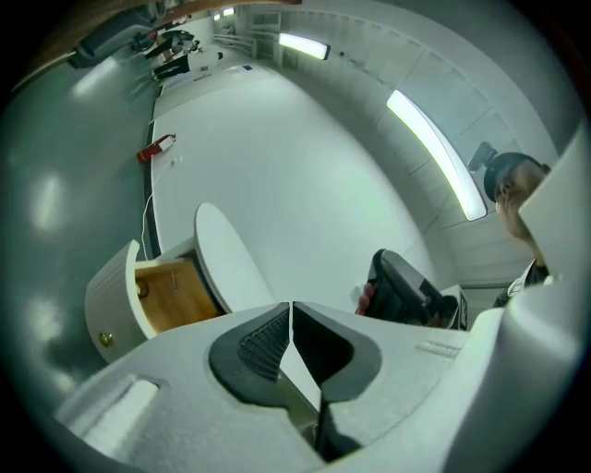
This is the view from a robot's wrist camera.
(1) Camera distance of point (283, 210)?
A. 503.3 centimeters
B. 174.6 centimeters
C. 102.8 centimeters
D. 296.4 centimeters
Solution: C
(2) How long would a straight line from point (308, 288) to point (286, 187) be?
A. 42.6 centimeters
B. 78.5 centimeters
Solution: B
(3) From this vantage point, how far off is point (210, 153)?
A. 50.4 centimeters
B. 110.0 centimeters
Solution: B
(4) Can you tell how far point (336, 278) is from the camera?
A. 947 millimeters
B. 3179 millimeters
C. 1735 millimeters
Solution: A
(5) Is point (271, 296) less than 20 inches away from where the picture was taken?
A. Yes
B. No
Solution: B
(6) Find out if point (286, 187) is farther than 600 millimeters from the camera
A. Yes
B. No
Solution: A
